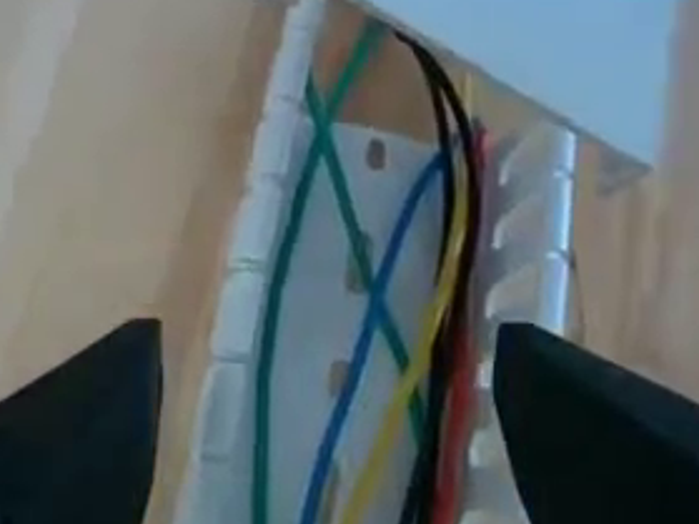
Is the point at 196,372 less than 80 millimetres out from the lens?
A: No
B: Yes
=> A: No
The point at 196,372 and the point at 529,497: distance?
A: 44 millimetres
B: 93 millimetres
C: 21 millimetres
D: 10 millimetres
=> B: 93 millimetres
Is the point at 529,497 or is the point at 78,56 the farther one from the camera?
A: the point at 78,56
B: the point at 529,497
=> A: the point at 78,56
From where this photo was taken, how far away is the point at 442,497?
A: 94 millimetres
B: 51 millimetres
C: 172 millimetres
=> C: 172 millimetres
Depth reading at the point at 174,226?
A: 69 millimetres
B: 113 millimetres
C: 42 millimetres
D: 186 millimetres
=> D: 186 millimetres
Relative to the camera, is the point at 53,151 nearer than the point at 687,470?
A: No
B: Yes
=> A: No
